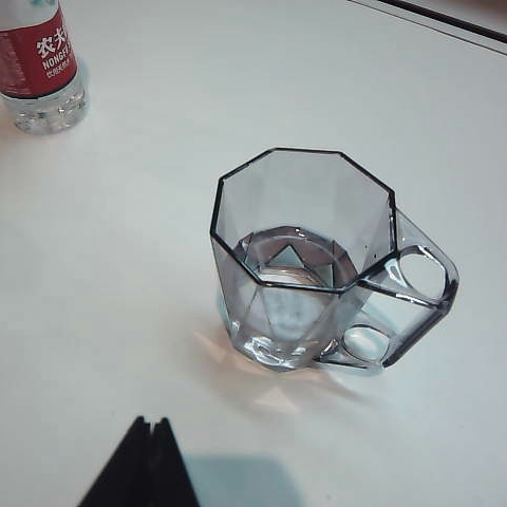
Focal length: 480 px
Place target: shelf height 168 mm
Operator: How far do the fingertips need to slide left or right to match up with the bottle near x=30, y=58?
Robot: The off-center distance of the bottle near x=30, y=58 from the gripper centerline is 4.5 inches left.
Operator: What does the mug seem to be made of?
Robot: It seems to be made of clear plastic or glass with a slight grey tint.
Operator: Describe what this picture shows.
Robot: A see-through mug with a handle stands on a white surface, with part of a red-labelled bottle in one corner and the dark tip of a gripper at the bottom edge.
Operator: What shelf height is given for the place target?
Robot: The shelf height given is 168 mm.
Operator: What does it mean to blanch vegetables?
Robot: Boil briefly, then cool in ice water
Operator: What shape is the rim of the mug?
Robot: Angular, roughly an octagon
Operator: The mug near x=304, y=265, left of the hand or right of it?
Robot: The lateral correction needed for the mug near x=304, y=265 is to the right.
